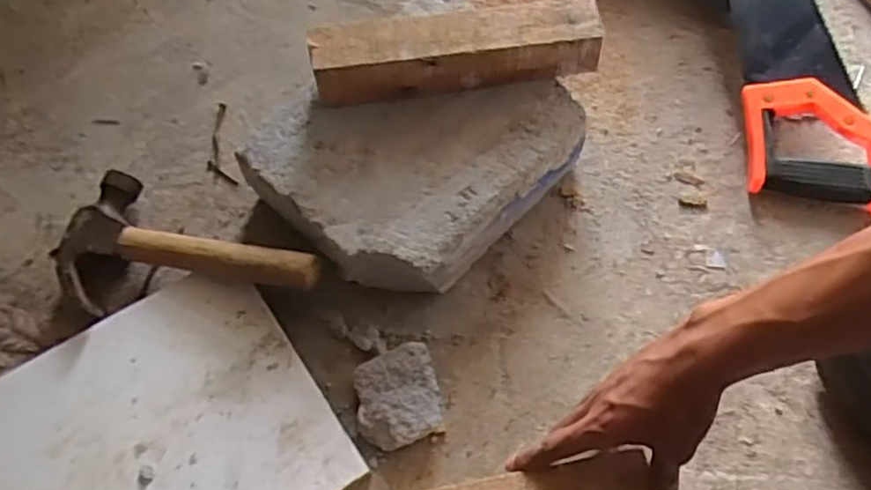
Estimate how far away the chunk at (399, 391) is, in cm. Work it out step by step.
Opposite edges: (402, 343), (401, 450)
Actual size ≈ 8.3 cm
Size in pixels = sqrt((402 - 401)^2 + (450 - 343)^2) = 107 px
Focal length ≈ 700 px
Distance from the camera = focal length * actual size / size in pixels = 700 * 8.3 / 107 = 54.3 cm
